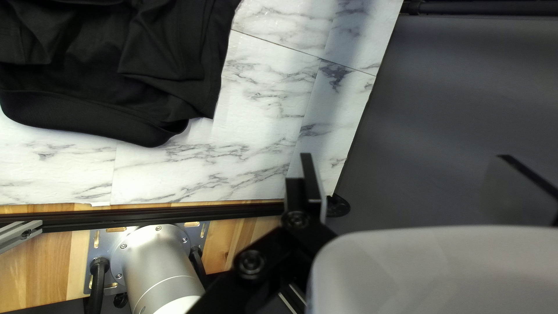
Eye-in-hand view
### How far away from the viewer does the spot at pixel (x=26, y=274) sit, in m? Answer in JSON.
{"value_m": 0.419}

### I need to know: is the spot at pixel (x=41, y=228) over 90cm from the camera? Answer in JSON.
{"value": false}

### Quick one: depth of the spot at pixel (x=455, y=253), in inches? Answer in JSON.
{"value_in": 2.8}

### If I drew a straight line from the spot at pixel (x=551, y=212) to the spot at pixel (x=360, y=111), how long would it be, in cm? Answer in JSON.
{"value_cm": 55.5}

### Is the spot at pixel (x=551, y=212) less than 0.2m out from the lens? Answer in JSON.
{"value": true}

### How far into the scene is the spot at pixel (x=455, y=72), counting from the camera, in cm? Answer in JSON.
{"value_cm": 52.8}

